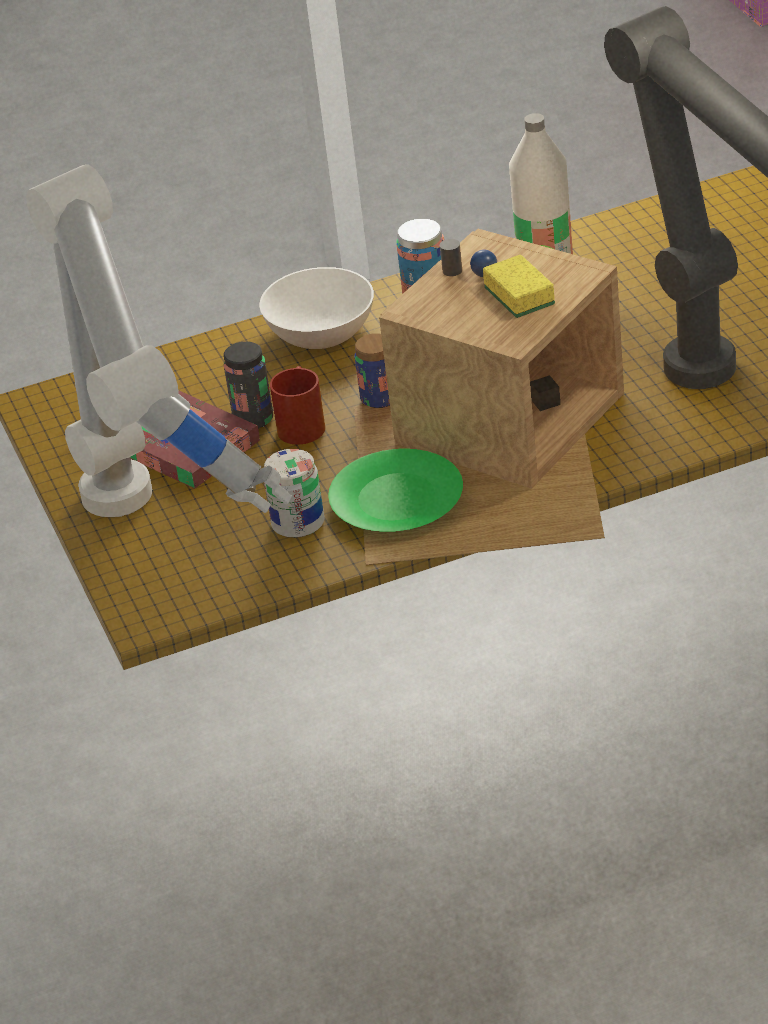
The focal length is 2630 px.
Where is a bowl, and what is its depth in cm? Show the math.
Pixel: (317, 306)
Endpoints: (260, 308), (370, 308)
Size in the image = 370 − 260 = 110 px
Real size ≈ 17.2 cm
Depth = focal length × real size ÷ size in the image = 2630 × 17.2 ÷ 110 = 411.2 cm
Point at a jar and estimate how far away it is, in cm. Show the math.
Pixel: (248, 383)
Endpoints: (241, 342), (253, 423)
Size in the image = √((253 − 241)² + (423 − 342)²) = 82 px
Real size ≈ 12.4 cm
Depth = focal length × real size ÷ size in the image = 2630 × 12.4 ÷ 82 = 397.7 cm
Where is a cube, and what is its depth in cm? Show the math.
Pixel: (545, 393)
Endpoints: (540, 378), (549, 407)
Size in the image = √((549 − 540)² + (407 − 378)²) = 30 px
Real size ≈ 4.6 cm
Depth = focal length × real size ÷ size in the image = 2630 × 4.6 ÷ 30 = 403.3 cm
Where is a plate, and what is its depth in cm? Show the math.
Pixel: (395, 490)
Endpoints: (328, 495), (462, 484)
Size in the image = √((462 − 328)² + (495 − 484)²) = 134 px
Real size ≈ 19.4 cm
Depth = focal length × real size ÷ size in the image = 2630 × 19.4 ÷ 134 = 380.8 cm
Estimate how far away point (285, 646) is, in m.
4.59
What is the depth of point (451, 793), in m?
4.26
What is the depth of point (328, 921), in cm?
406.9
